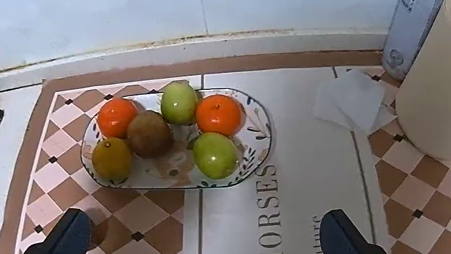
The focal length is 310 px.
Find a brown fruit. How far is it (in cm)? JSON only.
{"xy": [149, 135], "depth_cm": 39.8}
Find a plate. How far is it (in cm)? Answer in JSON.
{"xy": [171, 171], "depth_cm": 42.4}
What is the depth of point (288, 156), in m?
0.421
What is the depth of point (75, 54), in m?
0.542
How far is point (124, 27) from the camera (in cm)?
49.3
